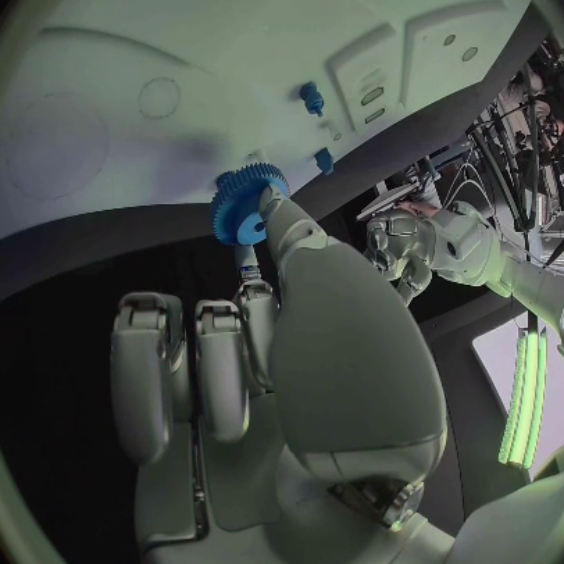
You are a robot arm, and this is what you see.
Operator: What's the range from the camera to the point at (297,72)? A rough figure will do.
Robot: 10 centimetres
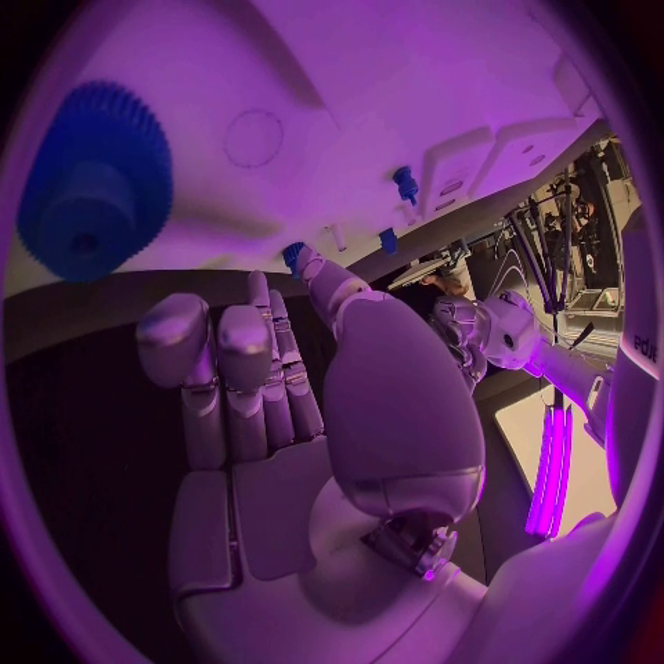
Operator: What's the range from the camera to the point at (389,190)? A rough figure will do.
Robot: 13 centimetres
